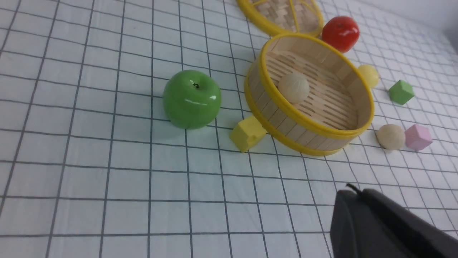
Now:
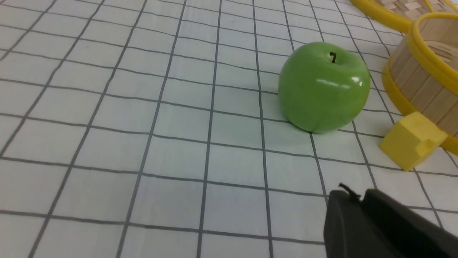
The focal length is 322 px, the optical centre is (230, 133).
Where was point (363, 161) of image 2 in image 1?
[216, 147]
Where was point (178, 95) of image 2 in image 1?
[88, 101]
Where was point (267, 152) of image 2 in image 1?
[153, 144]
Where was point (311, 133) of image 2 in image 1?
[186, 129]
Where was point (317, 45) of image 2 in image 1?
[189, 74]
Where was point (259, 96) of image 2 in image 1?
[151, 100]
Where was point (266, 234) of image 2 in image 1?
[147, 198]
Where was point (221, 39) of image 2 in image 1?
[123, 47]
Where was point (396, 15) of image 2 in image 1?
[267, 21]
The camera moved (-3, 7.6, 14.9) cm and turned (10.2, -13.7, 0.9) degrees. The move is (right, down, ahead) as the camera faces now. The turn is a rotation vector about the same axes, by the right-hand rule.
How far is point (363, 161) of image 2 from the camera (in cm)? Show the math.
Match in image 1: (216, 147)
Lens distortion: small
Corrected for the turn = (216, 147) rotated by (-10.2, 13.7, -0.9) degrees = (295, 206)
Disparity in x = 295 - 363 = -68 px
Pixels from centre = 295 - 230 = 65 px
Depth = (focal length * move right - pixels from centre * move ahead) / disparity = (322 * (-3) - 65 * 14.9) / (-68) = (-966 - 968.5) / (-68) = -1934.5 / (-68) = 28.4 cm
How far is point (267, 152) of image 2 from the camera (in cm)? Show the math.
Match in image 1: (153, 144)
Lens distortion: small
Corrected for the turn = (153, 144) rotated by (-10.2, 13.7, -0.9) degrees = (231, 202)
Disparity in y = 202 - 152 = 50 px
Pixels from centre = 202 - 133 = 69 px
Depth = (focal length * move down - pixels from centre * move ahead) / disparity = (322 * 7.6 - 69 * 14.9) / 50 = (2447.2 - 1028.1) / 50 = 1419.1 / 50 = 28.4 cm
